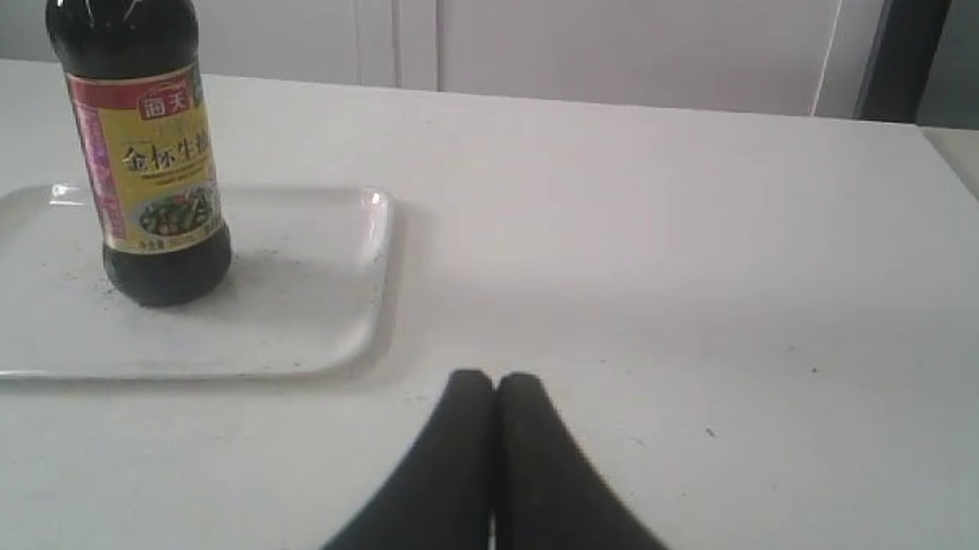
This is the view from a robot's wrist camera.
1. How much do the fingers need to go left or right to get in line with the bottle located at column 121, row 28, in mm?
left 167
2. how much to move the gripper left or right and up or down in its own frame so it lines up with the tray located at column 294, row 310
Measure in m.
left 0.107, then down 0.130
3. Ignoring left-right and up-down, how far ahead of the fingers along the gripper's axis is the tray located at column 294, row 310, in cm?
29.7
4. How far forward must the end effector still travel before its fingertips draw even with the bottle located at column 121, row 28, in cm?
27.5
